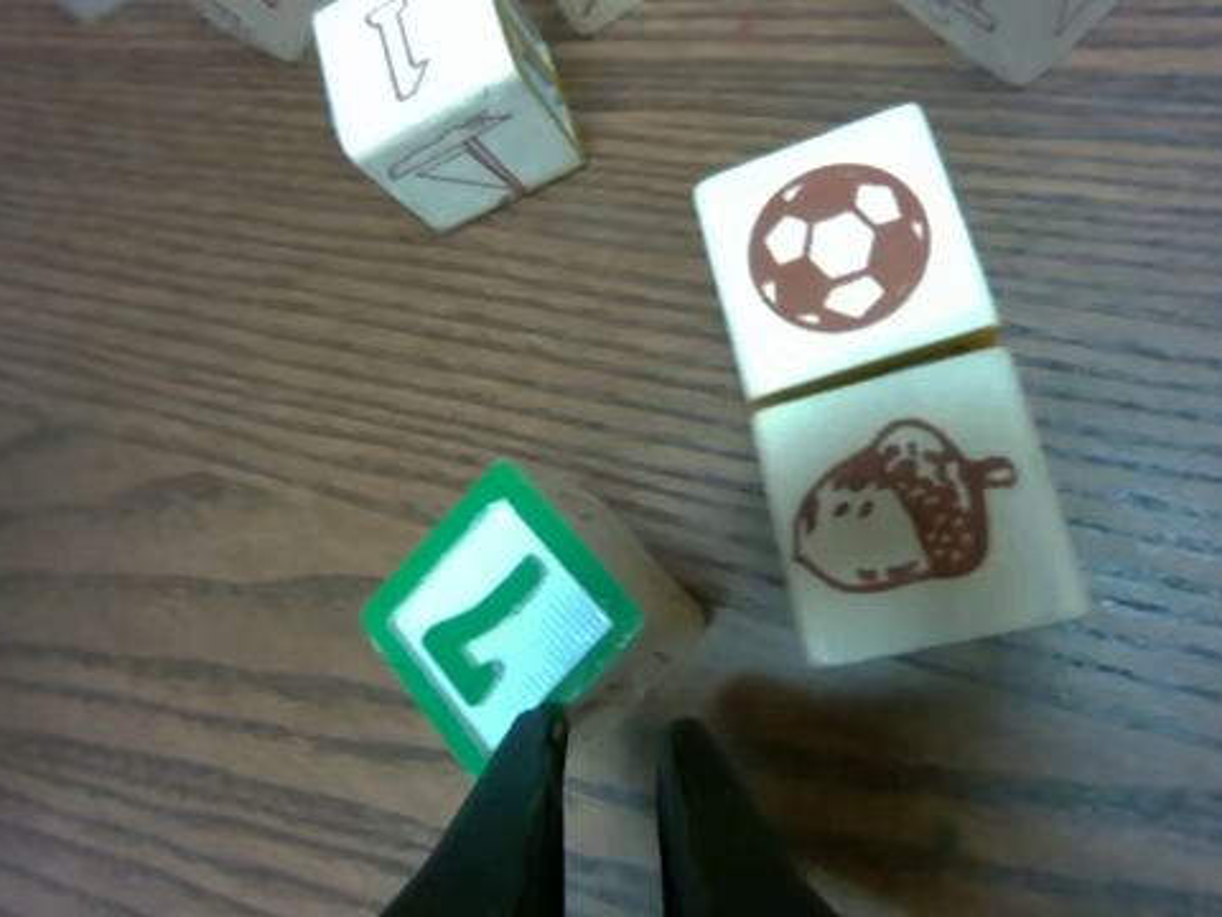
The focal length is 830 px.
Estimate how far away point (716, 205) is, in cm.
10.5
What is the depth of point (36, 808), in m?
0.159
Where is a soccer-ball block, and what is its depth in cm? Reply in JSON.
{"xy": [838, 233], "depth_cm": 9.8}
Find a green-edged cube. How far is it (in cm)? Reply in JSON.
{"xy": [528, 612], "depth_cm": 10.1}
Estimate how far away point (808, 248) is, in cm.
9.9
